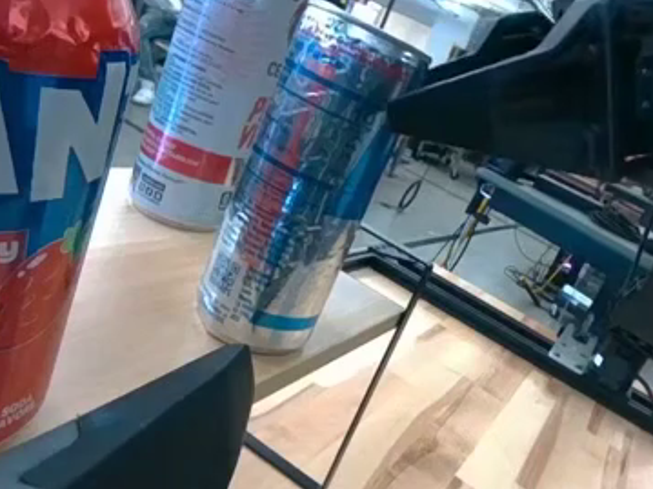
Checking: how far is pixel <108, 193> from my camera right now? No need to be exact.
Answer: I'd say 35 centimeters.
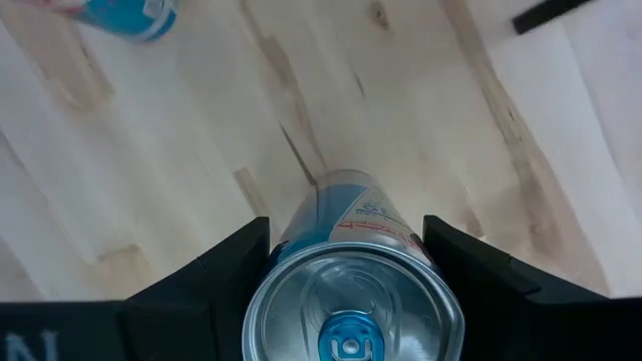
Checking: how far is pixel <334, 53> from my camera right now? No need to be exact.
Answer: I'd say 20 centimeters.
